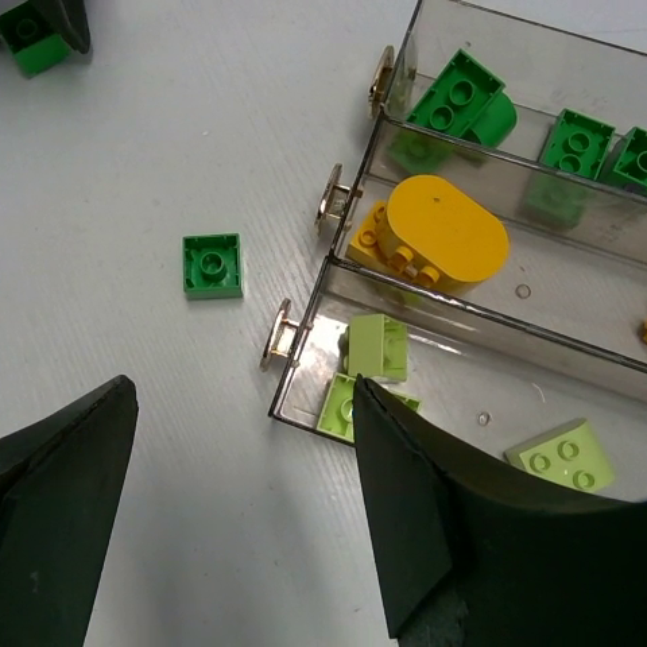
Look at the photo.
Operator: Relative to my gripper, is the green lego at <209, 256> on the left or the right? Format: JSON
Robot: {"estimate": "left"}
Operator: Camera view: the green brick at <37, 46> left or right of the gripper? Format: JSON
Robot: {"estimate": "left"}
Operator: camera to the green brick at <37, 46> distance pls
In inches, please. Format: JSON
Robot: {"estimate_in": 12.9}
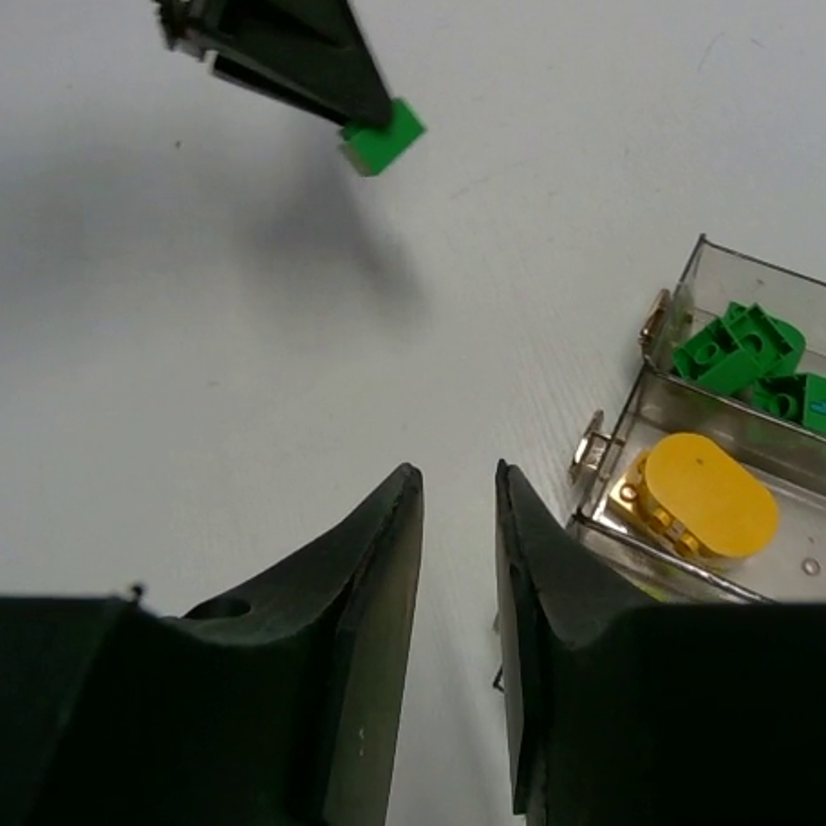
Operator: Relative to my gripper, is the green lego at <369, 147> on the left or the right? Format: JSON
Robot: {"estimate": "left"}
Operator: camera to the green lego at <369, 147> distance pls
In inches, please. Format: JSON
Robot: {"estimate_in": 12.4}
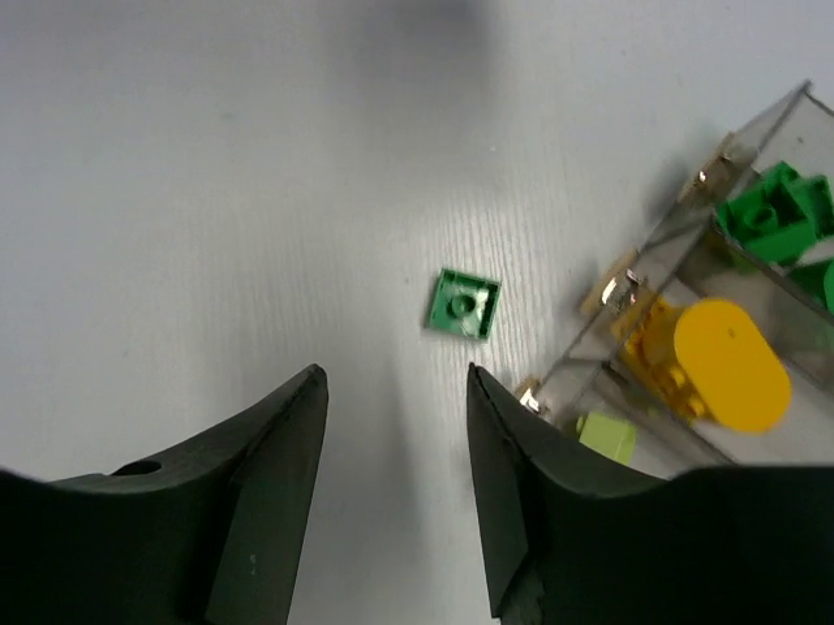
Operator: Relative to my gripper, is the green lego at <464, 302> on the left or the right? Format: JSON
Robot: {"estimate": "right"}
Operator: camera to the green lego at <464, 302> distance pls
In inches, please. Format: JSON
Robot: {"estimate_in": 10.6}
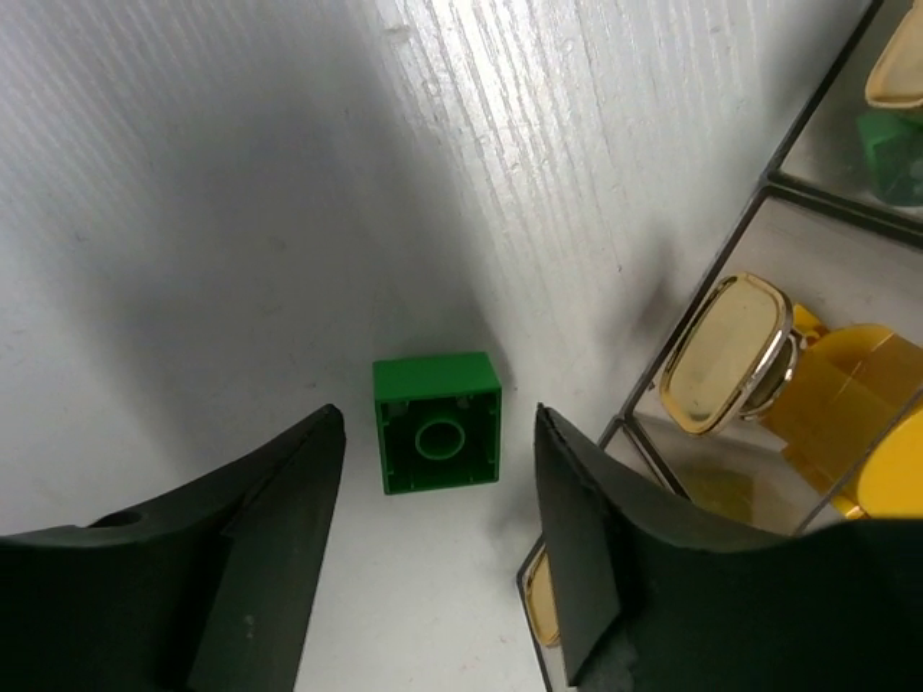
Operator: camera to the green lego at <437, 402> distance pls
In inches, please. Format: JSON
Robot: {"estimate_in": 5.8}
